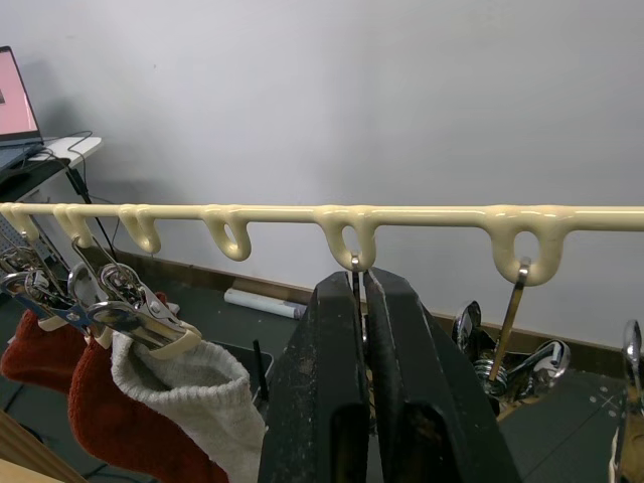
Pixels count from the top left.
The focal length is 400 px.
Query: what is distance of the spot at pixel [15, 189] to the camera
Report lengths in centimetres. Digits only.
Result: 83.3
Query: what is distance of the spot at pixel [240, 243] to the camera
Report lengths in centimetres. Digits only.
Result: 10.6
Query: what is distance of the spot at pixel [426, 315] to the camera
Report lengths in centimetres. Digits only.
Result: 7.7
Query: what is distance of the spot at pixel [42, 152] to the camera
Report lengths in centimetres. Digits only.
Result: 93.9
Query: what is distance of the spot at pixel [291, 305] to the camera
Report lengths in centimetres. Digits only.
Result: 118.9
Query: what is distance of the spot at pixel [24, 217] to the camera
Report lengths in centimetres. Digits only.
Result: 14.0
